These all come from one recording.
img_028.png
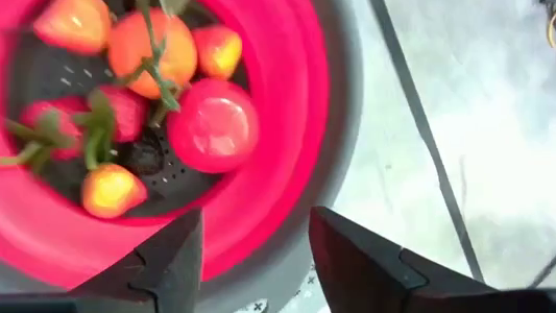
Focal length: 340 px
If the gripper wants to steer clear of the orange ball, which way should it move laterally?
Right.
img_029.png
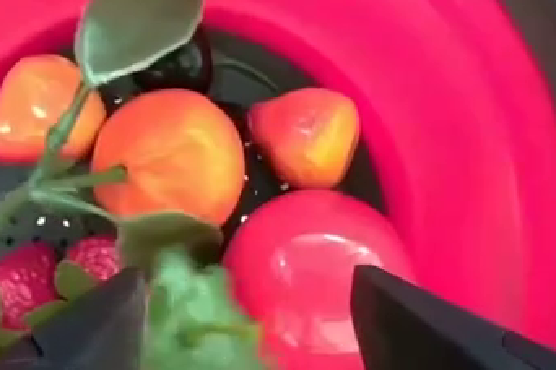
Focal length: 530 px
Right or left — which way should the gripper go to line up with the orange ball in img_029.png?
Left.
